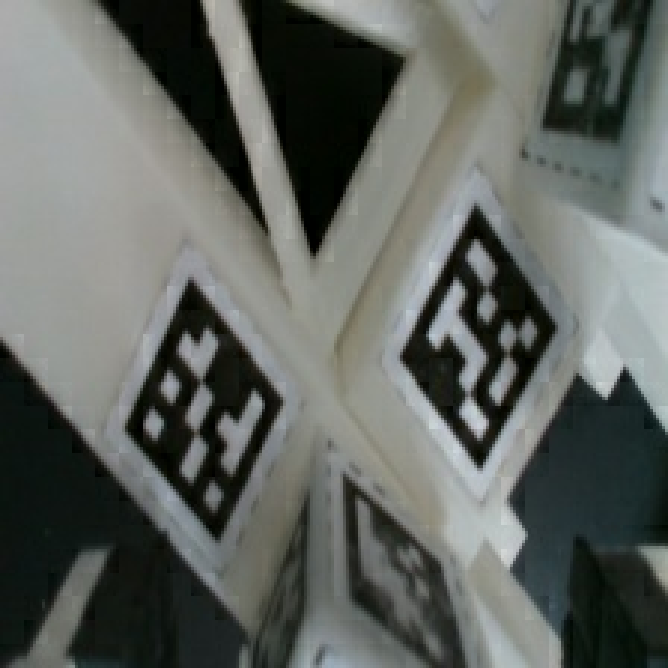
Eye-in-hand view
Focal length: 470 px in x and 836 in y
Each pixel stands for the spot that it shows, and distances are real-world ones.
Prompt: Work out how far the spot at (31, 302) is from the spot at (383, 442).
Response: 6.2 cm.

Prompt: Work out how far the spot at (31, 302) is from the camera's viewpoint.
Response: 8.0 cm.

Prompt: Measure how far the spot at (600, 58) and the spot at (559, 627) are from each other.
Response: 18.8 cm.

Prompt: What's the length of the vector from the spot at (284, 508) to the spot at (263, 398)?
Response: 1.3 cm.

